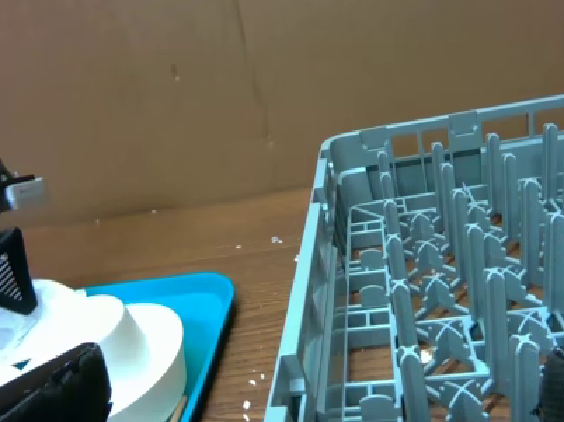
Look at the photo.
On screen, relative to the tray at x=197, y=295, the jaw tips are lower.
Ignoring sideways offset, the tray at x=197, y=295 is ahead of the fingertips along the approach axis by 304mm.
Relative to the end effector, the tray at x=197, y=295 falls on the left.
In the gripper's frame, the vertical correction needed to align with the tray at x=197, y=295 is 203mm down.
